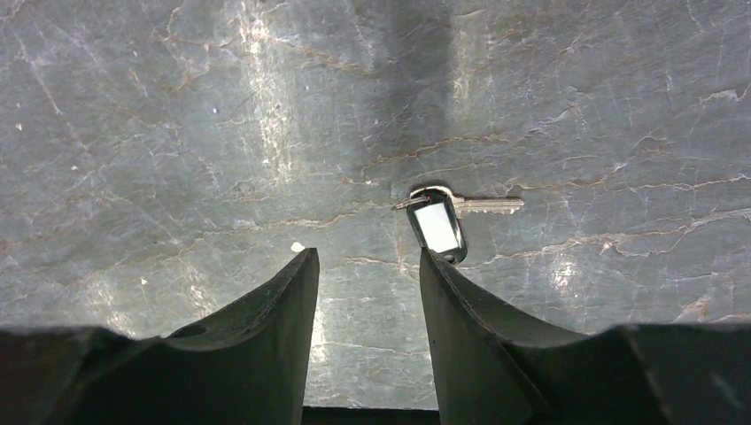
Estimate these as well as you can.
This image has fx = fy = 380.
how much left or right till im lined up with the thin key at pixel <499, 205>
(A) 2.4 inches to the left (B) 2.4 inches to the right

(B)

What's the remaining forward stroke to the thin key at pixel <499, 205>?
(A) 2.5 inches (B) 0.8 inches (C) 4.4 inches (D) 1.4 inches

(D)

